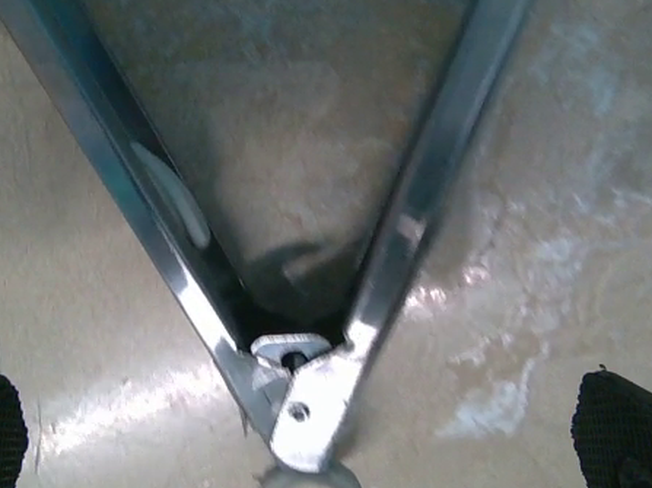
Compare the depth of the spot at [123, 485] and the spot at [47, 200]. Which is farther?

spot at [123, 485]

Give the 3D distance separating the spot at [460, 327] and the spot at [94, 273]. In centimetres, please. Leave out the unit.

8.5

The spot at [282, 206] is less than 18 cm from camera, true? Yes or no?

Yes.

